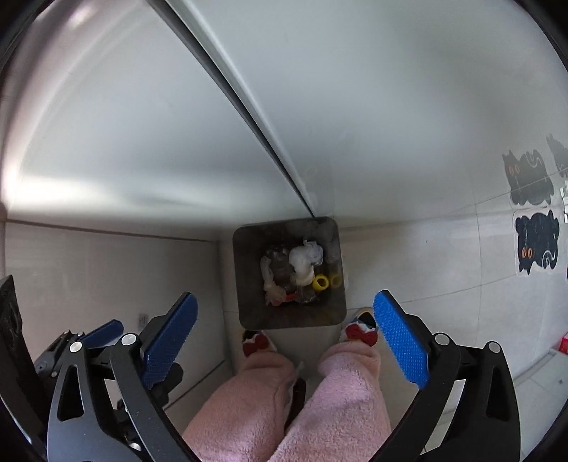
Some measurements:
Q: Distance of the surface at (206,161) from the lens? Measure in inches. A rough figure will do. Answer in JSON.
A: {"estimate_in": 5}
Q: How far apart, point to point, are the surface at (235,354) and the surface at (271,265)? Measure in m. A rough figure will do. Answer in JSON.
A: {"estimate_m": 0.48}
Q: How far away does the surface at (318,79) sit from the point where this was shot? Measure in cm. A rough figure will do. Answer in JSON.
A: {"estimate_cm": 7}
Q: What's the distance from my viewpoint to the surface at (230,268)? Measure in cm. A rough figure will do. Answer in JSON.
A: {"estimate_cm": 77}
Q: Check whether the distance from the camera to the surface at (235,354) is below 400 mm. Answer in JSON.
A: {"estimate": false}
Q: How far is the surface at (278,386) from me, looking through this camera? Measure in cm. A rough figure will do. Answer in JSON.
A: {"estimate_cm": 47}
